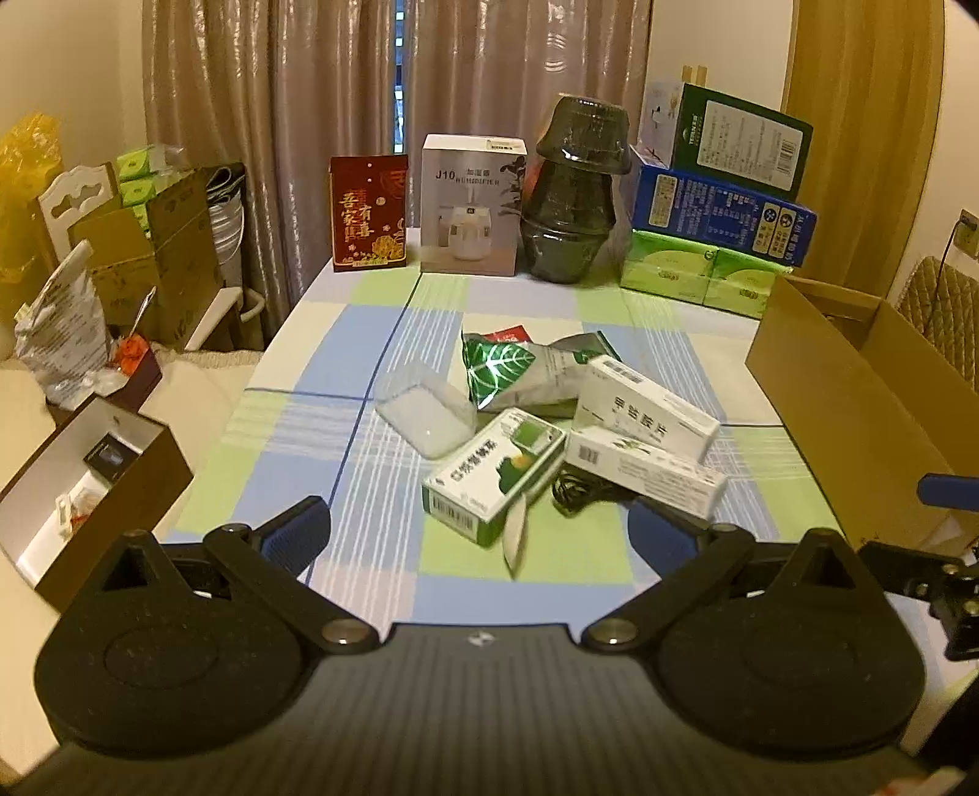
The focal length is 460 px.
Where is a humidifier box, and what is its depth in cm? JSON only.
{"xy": [470, 175], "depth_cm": 53.3}
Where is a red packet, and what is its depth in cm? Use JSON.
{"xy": [365, 186], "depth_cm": 52.8}
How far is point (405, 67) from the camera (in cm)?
118.7
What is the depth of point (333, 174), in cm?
51.0
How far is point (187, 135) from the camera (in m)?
1.261
